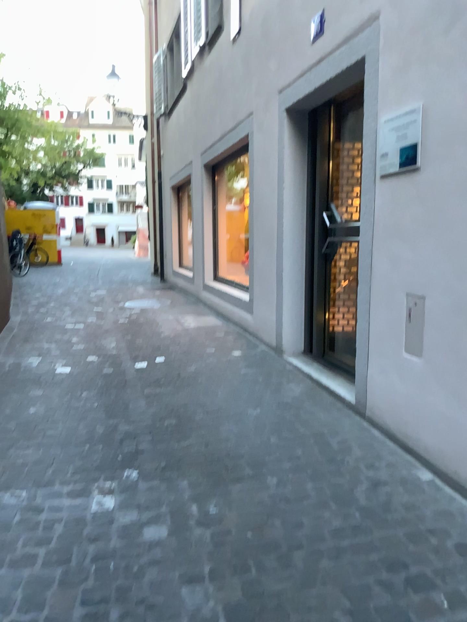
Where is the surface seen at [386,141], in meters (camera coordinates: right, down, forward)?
(0.81, -0.86, 2.73)

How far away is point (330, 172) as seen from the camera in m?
4.00

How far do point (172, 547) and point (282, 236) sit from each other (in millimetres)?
2907

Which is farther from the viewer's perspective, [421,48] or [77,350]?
[77,350]

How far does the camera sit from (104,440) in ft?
9.75

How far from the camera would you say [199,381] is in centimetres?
403

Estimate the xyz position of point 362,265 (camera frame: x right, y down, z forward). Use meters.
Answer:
(0.73, -0.22, 2.90)

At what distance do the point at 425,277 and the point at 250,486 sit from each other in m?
1.29

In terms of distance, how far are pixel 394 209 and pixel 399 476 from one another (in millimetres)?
1344

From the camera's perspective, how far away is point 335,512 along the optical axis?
221 cm

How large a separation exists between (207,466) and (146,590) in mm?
880

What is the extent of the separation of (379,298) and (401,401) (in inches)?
22.1

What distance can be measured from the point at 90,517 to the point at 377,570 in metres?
1.18

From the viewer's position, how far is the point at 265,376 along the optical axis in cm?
409

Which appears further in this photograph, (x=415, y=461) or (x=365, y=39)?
(x=365, y=39)

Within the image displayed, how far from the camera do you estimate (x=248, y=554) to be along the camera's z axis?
196 cm

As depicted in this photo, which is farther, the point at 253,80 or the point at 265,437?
the point at 253,80

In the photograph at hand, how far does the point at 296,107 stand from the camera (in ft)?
13.4

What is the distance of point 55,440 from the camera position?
2.96 meters

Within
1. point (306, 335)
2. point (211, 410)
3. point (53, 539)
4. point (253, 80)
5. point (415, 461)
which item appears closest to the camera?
point (53, 539)

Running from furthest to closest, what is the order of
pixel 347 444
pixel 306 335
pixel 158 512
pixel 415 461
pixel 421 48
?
1. pixel 306 335
2. pixel 347 444
3. pixel 415 461
4. pixel 421 48
5. pixel 158 512

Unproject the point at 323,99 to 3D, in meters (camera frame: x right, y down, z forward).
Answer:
(0.66, -1.47, 3.73)

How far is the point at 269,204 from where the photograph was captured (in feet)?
14.7
